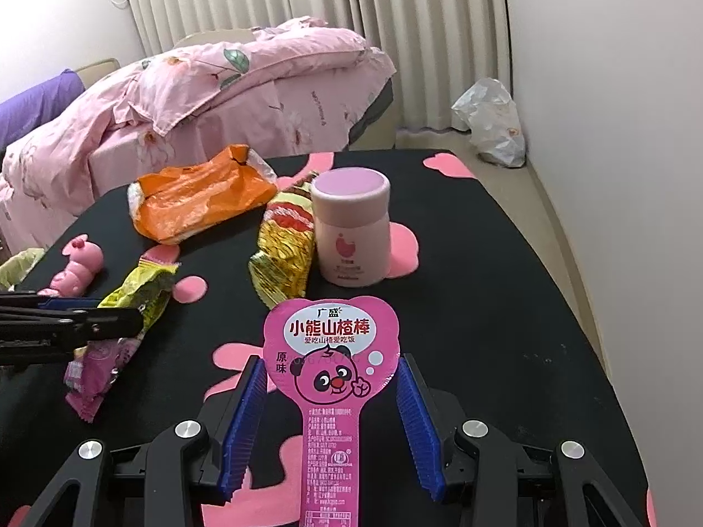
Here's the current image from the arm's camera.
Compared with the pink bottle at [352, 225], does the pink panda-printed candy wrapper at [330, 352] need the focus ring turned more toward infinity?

no

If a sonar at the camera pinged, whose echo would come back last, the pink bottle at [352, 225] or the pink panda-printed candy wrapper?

the pink bottle

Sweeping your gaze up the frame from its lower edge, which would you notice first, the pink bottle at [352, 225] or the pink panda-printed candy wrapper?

the pink panda-printed candy wrapper

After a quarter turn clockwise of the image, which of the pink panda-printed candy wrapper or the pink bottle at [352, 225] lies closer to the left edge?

the pink panda-printed candy wrapper

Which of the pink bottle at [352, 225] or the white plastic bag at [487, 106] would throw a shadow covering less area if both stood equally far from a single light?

the pink bottle

